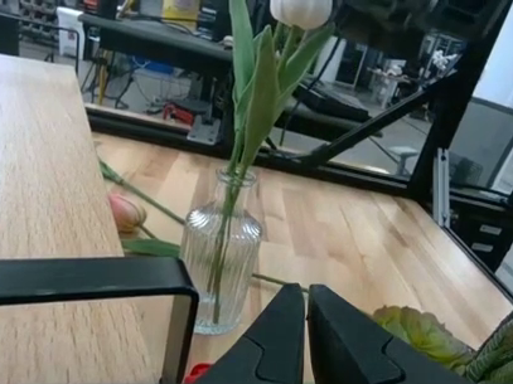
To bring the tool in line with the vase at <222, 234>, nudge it left.
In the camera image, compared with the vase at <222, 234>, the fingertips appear lower.
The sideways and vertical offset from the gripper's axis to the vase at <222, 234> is 48 mm to the left and 57 mm down.
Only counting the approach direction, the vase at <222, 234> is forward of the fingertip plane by 203 mm.
